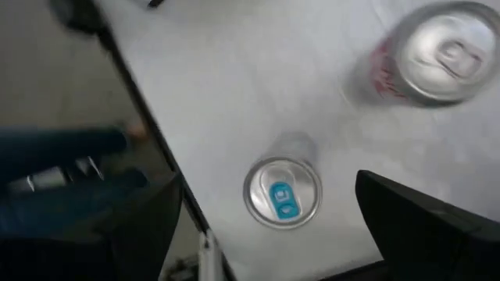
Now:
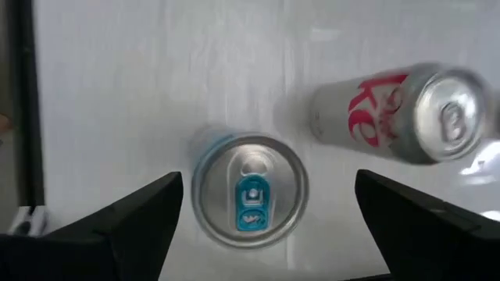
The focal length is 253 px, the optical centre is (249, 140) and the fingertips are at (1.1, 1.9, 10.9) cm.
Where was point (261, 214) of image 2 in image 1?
[291, 205]
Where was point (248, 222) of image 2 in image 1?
[285, 213]
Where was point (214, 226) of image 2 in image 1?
[267, 220]
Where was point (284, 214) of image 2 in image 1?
[310, 201]
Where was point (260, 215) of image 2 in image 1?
[291, 206]
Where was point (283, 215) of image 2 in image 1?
[310, 202]
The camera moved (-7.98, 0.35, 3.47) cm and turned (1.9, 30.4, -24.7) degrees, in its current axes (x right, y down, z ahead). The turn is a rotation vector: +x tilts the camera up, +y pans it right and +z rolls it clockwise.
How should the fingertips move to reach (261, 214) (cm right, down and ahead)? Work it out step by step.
In image 1: (291, 205)
Lens distortion: small
With the camera's turn undone = (291, 205) rotated by (-1.9, -30.4, 24.7) degrees = (119, 202)
Parallax in x = 119 - 261 = -142 px
Pixels from centre = 119 - 249 = -130 px
Depth = (focal length × move right - pixels from centre × move ahead) / parallax = (253 × (-7.98) - (-130) × 3.47) / (-142) = (-2018.94 - (-451.1)) / (-142) = -1567.84 / (-142) = 11.0 cm
Right of the camera = (x - centre x) × depth / focal length = (261 - 249) × 11.0 / 253 = 0.5 cm
Down from the camera = (y - centre y) × depth / focal length = (214 - 140) × 11.0 / 253 = 3.2 cm
Offset = (right, down, depth) - fingertips = (0.5, 3.2, 11.0) - (1.1, 1.9, 10.9) = (-0.6, 1.3, 0.1) cm
Would closing now pinch that exact spot? maybe
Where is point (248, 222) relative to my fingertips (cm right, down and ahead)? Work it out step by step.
In image 1: (285, 213)
Lens distortion: small
With the camera's turn undone = (285, 213) rotated by (-1.9, -30.4, 24.7) degrees = (107, 208)
Parallax in x = 107 - 248 = -141 px
Pixels from centre = 107 - 249 = -142 px
Depth = (focal length × move right - pixels from centre × move ahead) / parallax = (253 × (-7.98) - (-142) × 3.47) / (-141) = (-2018.94 - (-492.74)) / (-141) = -1526.2 / (-141) = 10.8 cm
Right of the camera = (x - centre x) × depth / focal length = (248 - 249) × 10.8 / 253 = 0.0 cm
Down from the camera = (y - centre y) × depth / focal length = (222 - 140) × 10.8 / 253 = 3.5 cm
Offset = (right, down, depth) - fingertips = (0.0, 3.5, 10.8) - (1.1, 1.9, 10.9) = (-1.1, 1.6, -0.1) cm
Would closing now pinch that exact spot? maybe
